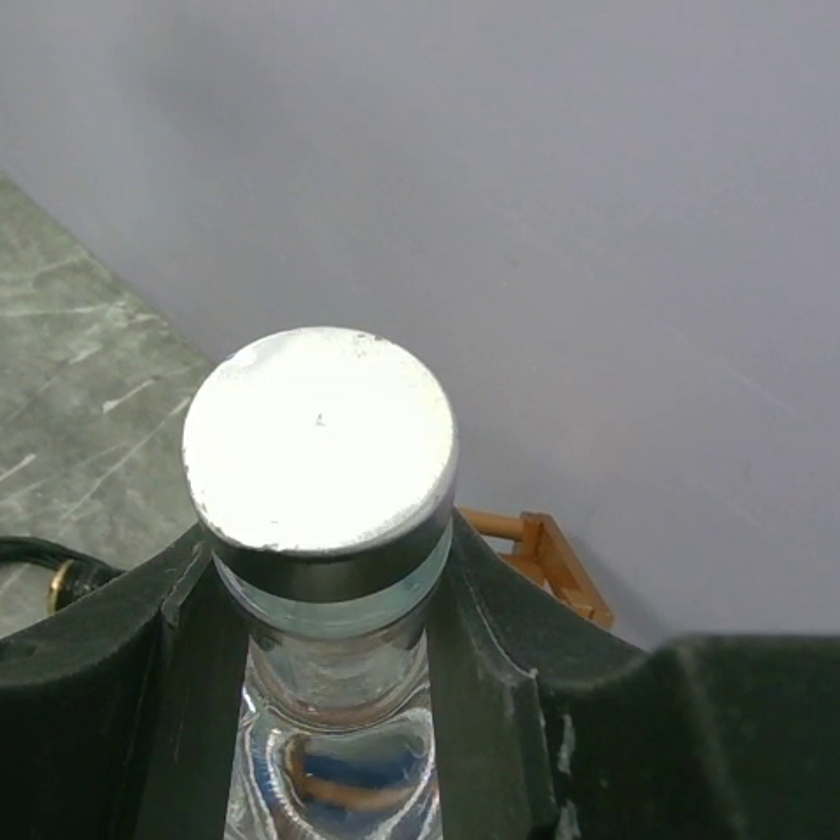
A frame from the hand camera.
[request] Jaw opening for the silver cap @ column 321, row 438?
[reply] About 32 millimetres
